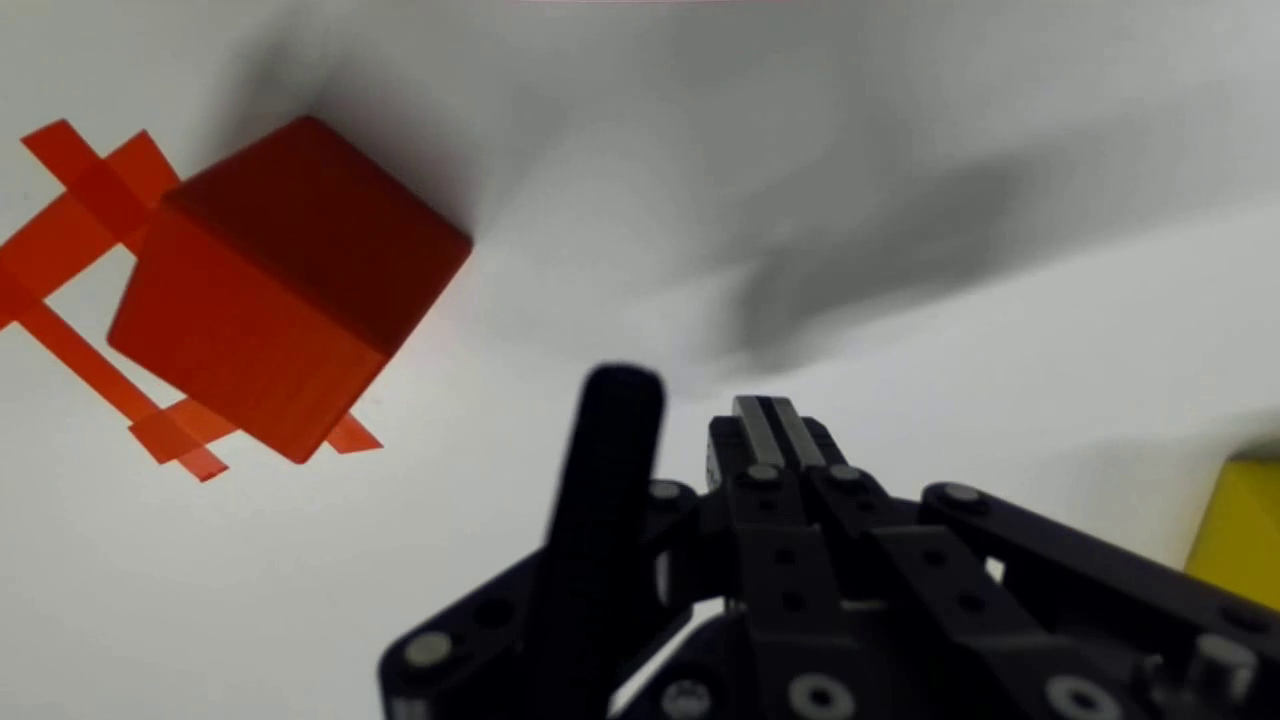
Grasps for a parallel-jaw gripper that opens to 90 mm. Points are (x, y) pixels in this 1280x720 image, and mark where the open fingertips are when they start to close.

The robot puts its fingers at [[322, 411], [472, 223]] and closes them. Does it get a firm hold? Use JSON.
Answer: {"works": true}

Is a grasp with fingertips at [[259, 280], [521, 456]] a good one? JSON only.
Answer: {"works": false, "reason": "finger_hits_object"}

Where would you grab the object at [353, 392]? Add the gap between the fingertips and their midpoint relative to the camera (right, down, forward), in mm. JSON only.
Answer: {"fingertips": [[144, 166], [466, 381]], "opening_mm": 88, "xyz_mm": [-77, -19, 168]}

